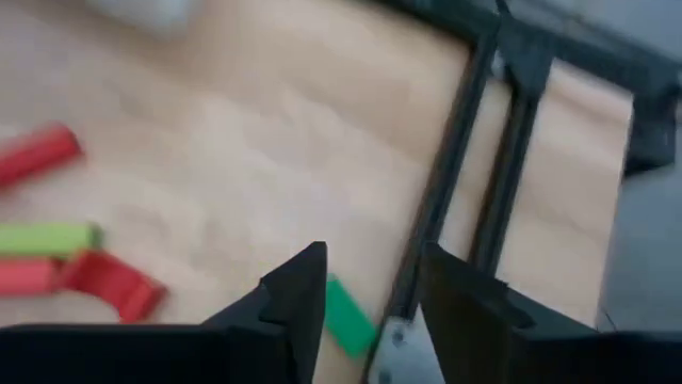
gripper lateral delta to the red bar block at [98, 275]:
Left 19 centimetres
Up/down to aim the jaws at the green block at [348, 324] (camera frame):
Down
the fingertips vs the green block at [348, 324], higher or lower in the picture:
Higher
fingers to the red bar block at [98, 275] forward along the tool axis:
12 centimetres
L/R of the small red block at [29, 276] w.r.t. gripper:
Left
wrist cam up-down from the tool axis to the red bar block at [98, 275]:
Down 9 centimetres
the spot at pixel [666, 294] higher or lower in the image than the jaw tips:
Lower
